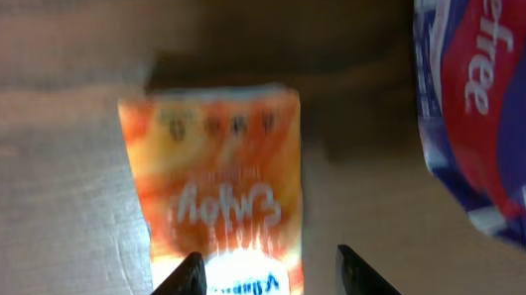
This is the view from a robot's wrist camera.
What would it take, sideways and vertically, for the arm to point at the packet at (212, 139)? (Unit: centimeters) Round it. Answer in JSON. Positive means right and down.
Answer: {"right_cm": -1, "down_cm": -4}
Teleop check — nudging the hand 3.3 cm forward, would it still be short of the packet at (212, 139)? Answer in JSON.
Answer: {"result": false}
